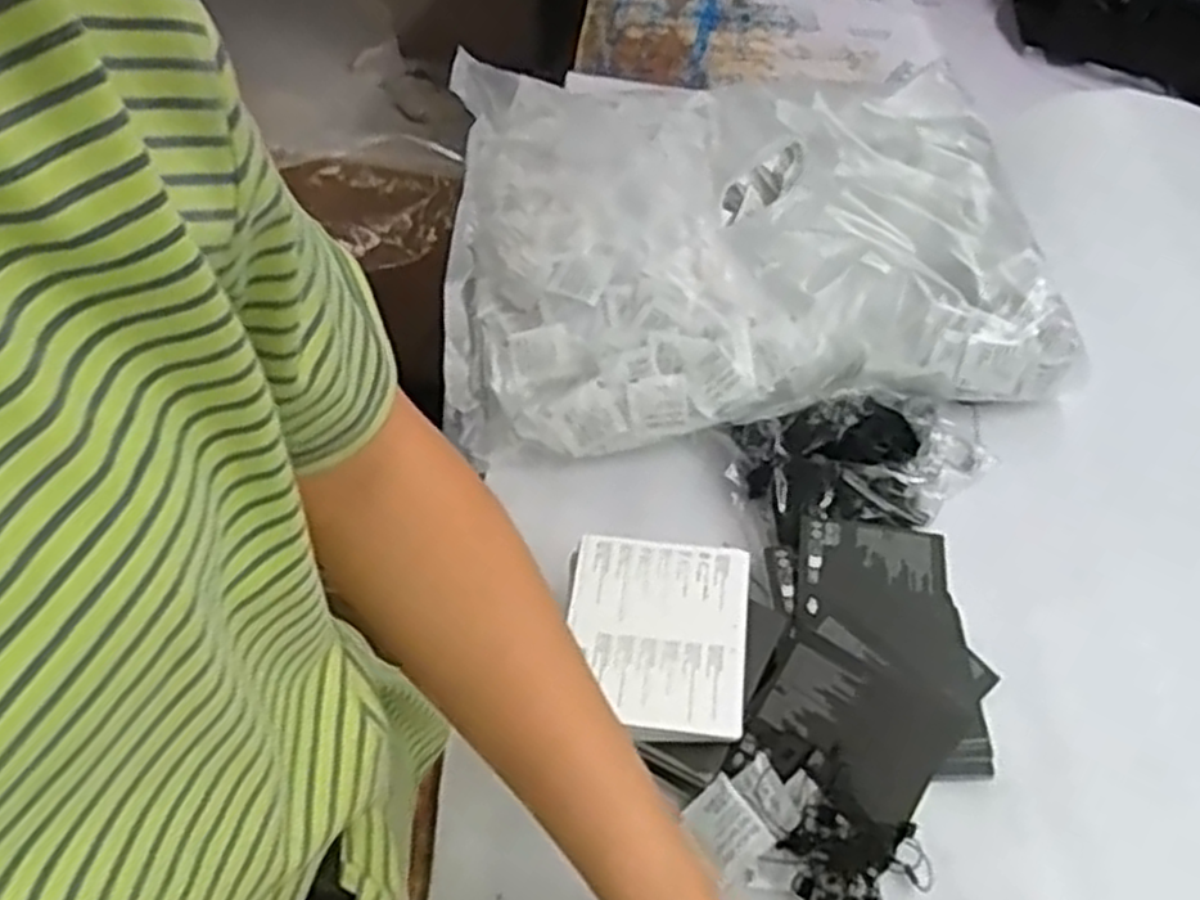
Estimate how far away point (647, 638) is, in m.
0.490
